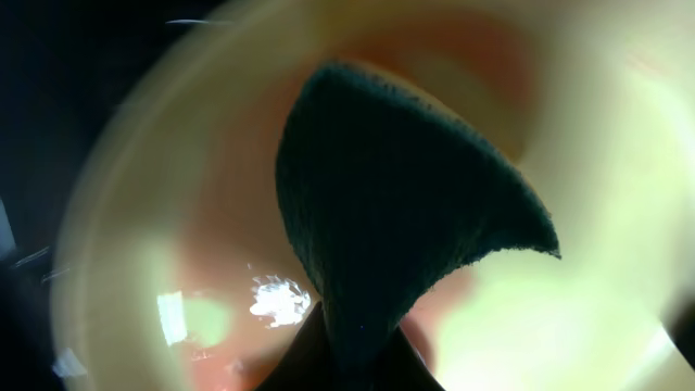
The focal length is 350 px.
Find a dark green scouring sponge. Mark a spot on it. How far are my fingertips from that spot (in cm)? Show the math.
Where the fingertips would meet: pixel (347, 321), depth ≈ 9.5 cm
Dark green scouring sponge: pixel (406, 200), depth ≈ 7.0 cm
Forward = object depth - fingertip depth = 7.0 - 9.5 = -2.5 cm
Right of the fingertips ≈ 1.2 cm
Down from the fingertips ≈ -3.3 cm
Total distance = √(forward² + right² + down²) = √((-2.5)² + 1.2² + (-3.3)²) = 4.3 cm
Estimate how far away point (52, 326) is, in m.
0.096
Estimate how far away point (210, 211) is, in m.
0.084
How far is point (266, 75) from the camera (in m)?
0.074
